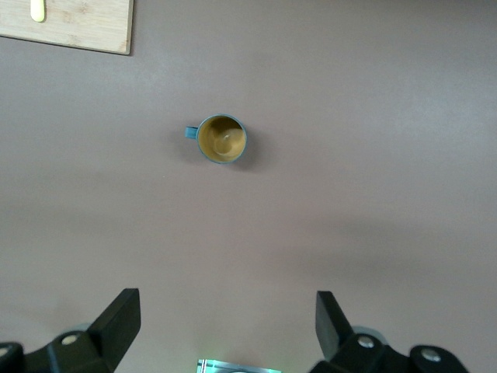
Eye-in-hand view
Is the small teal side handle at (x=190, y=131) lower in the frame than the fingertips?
No.
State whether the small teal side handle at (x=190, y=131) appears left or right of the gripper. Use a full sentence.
For alignment with the small teal side handle at (x=190, y=131), the direction of travel is left.
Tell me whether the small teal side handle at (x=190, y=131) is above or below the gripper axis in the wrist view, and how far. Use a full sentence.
The up/down offset of the small teal side handle at (x=190, y=131) from the tool axis, in the end effector's frame, is 0.113 m up.
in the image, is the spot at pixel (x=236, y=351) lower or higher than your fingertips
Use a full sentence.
The spot at pixel (x=236, y=351) is lower in the image.
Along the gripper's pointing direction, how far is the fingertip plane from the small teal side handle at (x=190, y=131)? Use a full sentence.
The forward offset of the small teal side handle at (x=190, y=131) from the gripper's fingertips along the tool axis is 0.360 m.
